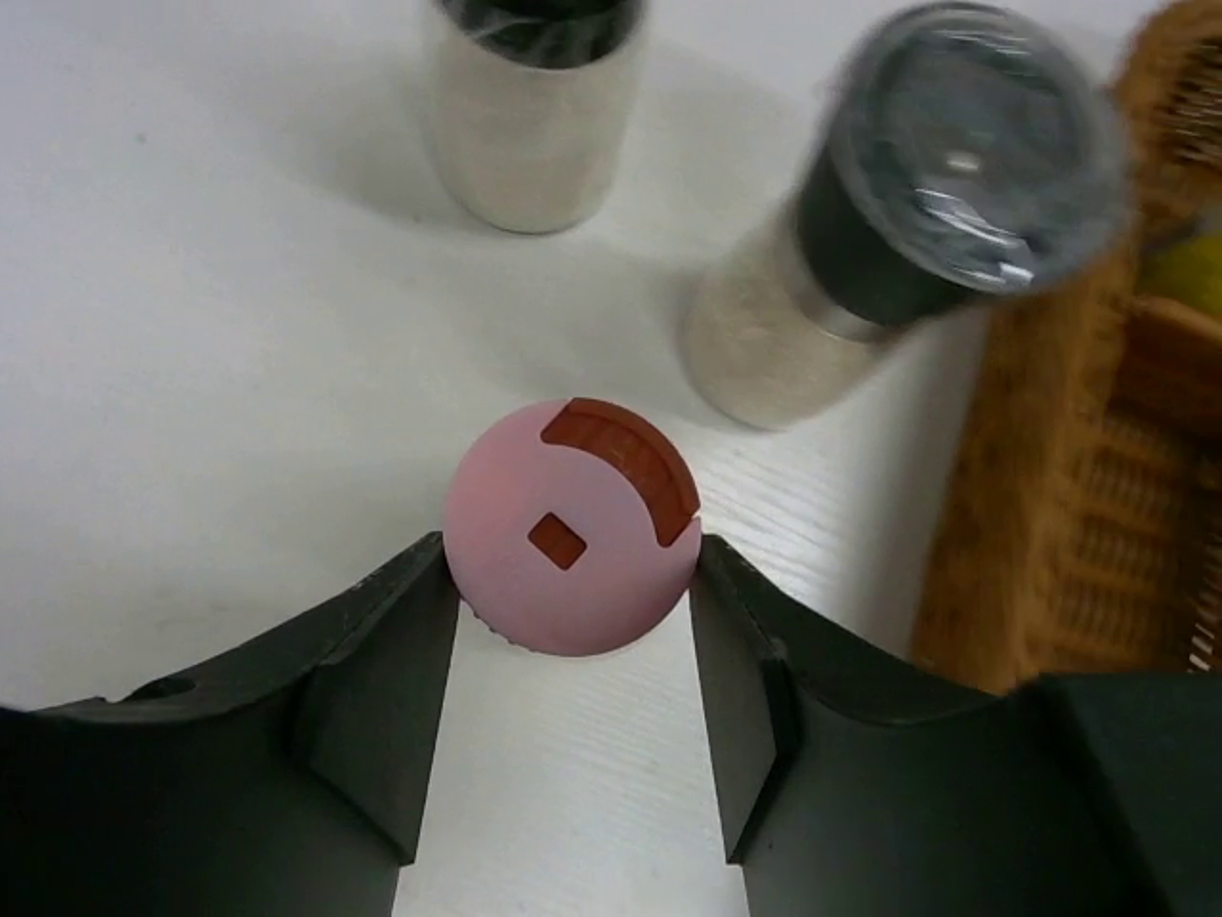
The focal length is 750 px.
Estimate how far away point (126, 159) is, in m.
0.26
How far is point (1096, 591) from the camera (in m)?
0.27
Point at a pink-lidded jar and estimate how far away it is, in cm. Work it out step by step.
Location: (569, 518)
Endpoints: (443, 527), (701, 527)
Apparent size = 701 - 443 = 258 px
Physical size: about 4.6 cm
Distance from the camera = focal length * physical size / apparent size = 750 * 4.6 / 258 = 13.4 cm
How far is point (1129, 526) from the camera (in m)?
0.27
